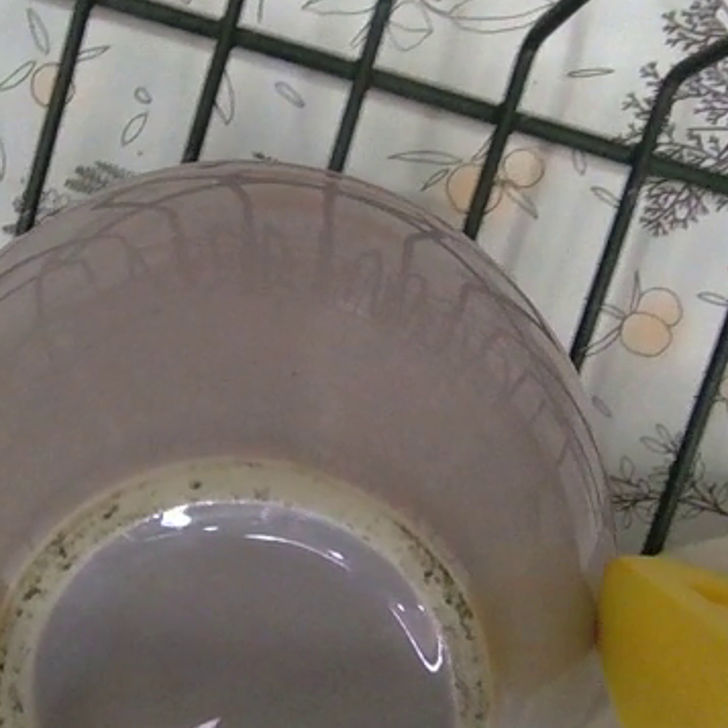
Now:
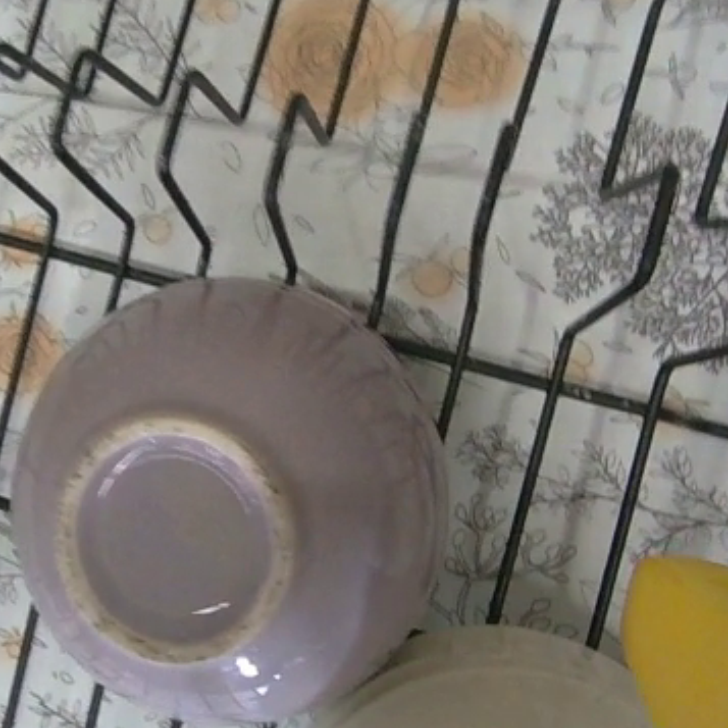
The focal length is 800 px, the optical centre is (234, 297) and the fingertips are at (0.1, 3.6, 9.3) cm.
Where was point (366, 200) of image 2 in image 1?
[384, 60]
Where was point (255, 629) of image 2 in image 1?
out of view
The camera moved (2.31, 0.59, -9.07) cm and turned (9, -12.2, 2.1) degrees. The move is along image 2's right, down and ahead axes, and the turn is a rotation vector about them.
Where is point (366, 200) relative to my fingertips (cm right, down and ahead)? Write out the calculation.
In image 1: (384, 60)
Lens distortion: small
Corrected for the turn = (384, 60) rotated by (-9, 12.2, -2.1) degrees = (555, 173)
Parallax in x = 555 - 366 = 189 px
Pixels from centre = 555 - 234 = 321 px
Depth = (focal length × move right - pixels from centre × move ahead) / parallax = (800 × 2.31 - 321 × (-9.07)) / 189 = (1848 - (-2911.47)) / 189 = 4759.47 / 189 = 25.2 cm
Right of the camera = (x - centre x) × depth / focal length = (366 - 234) × 25.2 / 800 = 4.2 cm
Down from the camera = (y - centre y) × depth / focal length = (200 - 297) × 25.2 / 800 = -3.1 cm
From the fingertips = (right, down, depth) - fingertips = (4.2, -3.1, 25.2) - (0.1, 3.6, 9.3) = (4.1, -6.7, 15.9) cm
If I closed now, would that point be between the fingertips? no
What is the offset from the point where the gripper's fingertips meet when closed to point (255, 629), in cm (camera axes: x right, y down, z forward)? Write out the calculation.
In image 1: out of view, so can't triangulate
Depth by eye ≈ 15.7 cm
Right of the camera = (x - centre x) × depth / focal length = (255 - 234) × 15.7 / 800 = 0.4 cm
Down from the camera = (y - centre y) × depth / focal length = (629 - 297) × 15.7 / 800 = 6.5 cm
From the fingertips = (right, down, depth) - fingertips = (0.4, 6.5, 15.7) - (0.1, 3.6, 9.3) = (0.3, 2.9, 6.4) cm
If I closed now, would that point be between the fingertips? no
